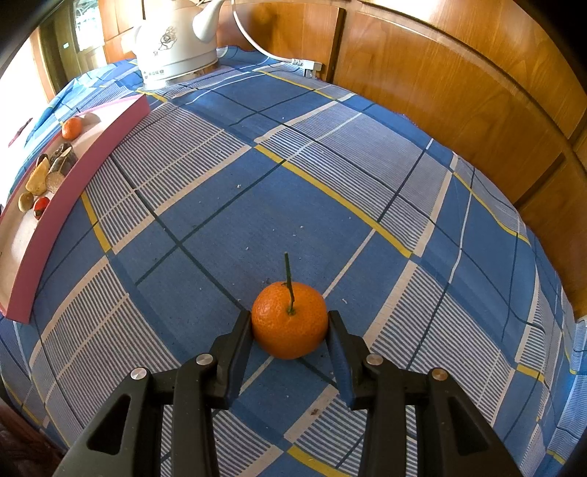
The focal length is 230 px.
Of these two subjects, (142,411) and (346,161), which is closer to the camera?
(142,411)

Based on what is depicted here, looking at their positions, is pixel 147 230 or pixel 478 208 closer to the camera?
pixel 147 230

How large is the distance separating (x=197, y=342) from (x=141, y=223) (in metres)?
0.101

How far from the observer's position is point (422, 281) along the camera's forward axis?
0.147 metres

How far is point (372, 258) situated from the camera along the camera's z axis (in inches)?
5.99

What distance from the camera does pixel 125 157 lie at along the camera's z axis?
0.173m

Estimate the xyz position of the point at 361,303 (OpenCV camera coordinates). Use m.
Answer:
(0.047, 0.030, 0.138)

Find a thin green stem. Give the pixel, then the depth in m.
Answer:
[291,298], 0.104 m

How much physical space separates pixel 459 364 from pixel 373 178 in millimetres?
175

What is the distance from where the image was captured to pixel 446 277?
0.150 meters

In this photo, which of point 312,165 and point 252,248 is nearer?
point 252,248

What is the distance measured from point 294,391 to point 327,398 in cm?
2.0

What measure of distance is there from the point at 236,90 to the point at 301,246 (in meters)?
0.247

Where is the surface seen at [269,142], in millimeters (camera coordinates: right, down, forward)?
(-18, -107, 194)

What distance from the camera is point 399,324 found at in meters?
0.133

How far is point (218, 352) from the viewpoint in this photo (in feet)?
0.276

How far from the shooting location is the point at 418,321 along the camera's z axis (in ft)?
0.442

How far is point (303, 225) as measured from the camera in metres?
0.158
